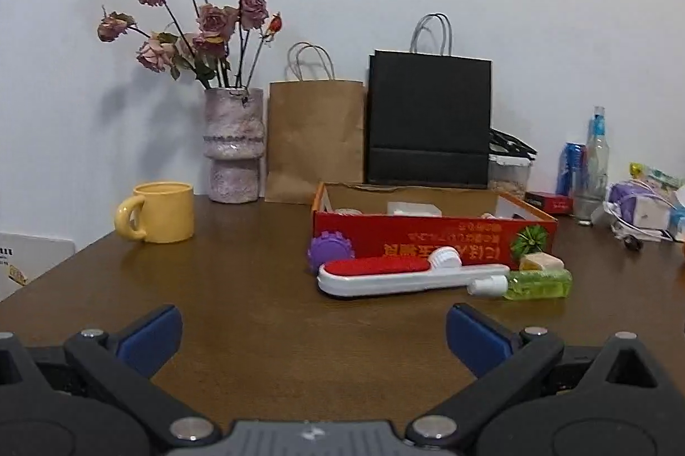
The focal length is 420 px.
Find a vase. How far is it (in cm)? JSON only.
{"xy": [235, 123], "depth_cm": 81.5}
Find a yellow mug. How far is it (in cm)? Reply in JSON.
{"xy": [161, 208], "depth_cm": 57.3}
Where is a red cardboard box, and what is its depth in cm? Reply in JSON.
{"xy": [519, 228], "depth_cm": 48.4}
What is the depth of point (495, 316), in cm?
38.6
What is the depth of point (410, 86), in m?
0.798
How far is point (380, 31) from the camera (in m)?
0.875
